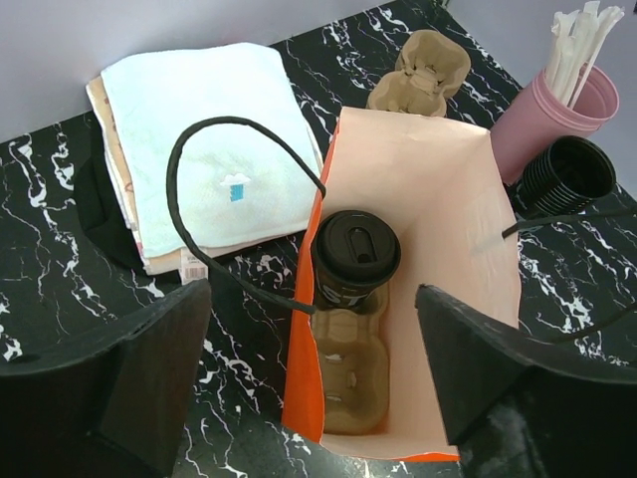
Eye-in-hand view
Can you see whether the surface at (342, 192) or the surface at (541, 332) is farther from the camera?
the surface at (541, 332)

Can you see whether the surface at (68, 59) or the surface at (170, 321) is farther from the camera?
the surface at (68, 59)

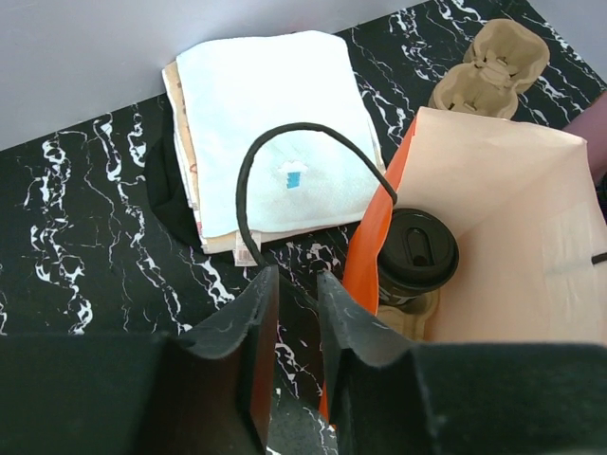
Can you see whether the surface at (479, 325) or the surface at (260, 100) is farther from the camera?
the surface at (260, 100)

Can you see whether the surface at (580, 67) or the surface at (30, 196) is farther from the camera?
the surface at (580, 67)

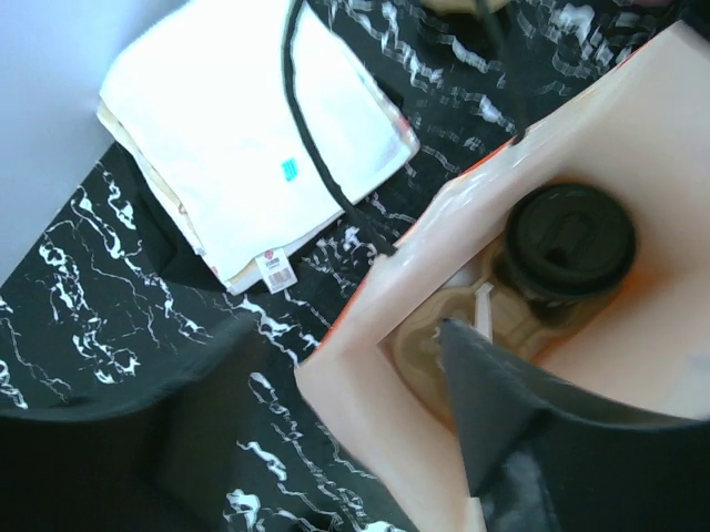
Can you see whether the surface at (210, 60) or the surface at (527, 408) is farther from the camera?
the surface at (210, 60)

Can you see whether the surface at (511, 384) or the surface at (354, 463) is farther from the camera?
the surface at (354, 463)

